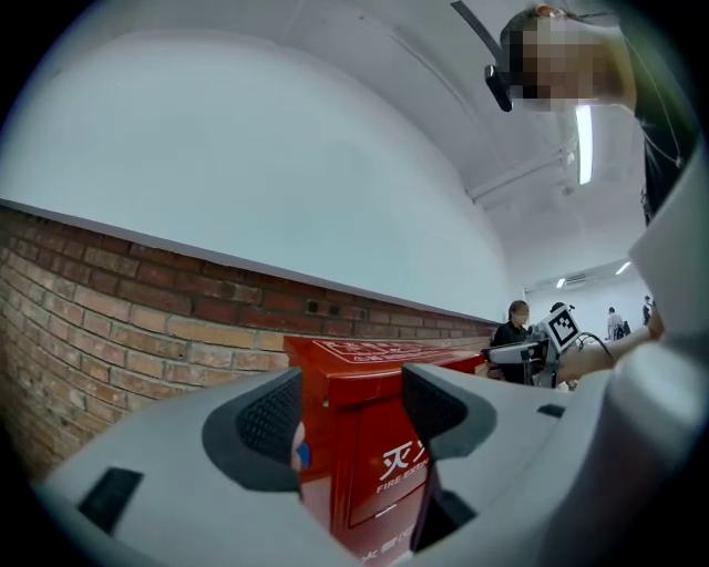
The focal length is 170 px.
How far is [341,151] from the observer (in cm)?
51.5

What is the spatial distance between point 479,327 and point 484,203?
186.8 centimetres

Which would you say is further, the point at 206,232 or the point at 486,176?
the point at 486,176

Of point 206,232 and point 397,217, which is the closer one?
point 206,232

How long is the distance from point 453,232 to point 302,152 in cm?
95.3

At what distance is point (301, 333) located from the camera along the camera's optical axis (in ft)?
1.554

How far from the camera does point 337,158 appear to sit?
0.495m

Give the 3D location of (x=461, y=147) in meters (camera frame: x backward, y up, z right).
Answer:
(-1.310, 1.463, 1.140)

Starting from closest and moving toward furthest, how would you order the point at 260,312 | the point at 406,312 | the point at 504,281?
the point at 260,312 → the point at 406,312 → the point at 504,281

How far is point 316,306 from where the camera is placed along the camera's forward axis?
1.688 feet

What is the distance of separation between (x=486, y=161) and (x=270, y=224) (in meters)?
2.398

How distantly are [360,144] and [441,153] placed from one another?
140.4 centimetres

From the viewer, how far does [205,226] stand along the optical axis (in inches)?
10.27

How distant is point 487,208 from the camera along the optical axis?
6.660ft

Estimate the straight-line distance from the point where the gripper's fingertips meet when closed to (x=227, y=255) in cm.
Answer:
33.6

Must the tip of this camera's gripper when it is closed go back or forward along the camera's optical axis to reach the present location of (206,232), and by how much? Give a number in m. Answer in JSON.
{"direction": "forward", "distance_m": 0.152}

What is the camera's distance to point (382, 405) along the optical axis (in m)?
0.146

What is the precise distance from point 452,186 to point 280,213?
1500 mm

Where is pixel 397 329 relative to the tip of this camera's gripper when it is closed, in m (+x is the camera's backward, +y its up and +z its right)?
(-0.585, -0.143, 0.174)

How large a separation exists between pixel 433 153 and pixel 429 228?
1043mm

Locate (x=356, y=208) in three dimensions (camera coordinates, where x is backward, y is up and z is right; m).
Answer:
(-0.495, 0.236, 0.004)

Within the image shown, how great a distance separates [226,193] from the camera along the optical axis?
291mm

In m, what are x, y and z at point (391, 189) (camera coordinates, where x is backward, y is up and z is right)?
(-0.632, 0.392, 0.152)

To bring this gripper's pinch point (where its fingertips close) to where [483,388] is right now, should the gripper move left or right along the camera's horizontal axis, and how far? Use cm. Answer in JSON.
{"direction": "right", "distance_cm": 4.2}

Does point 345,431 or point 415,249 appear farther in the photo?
point 415,249

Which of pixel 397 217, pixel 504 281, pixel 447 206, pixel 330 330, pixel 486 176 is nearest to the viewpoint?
pixel 330 330

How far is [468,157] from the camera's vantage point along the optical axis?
4.600 feet
